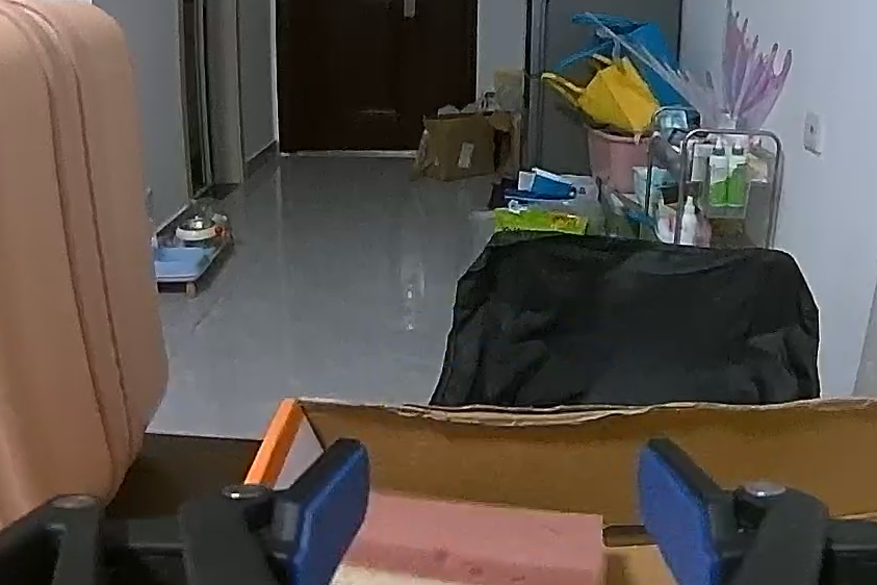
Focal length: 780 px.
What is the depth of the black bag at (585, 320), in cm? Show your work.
Real size ~ 49.7 cm
Edge pixels: (451, 319), (818, 324)
Apparent size = sqrt((818 - 451)**2 + (324 - 319)**2) = 367 px
Depth = focal length * real size / apparent size = 780 * 49.7 / 367 = 105.6 cm
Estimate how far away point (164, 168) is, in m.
2.923
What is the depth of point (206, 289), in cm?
255.8
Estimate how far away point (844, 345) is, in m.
1.448
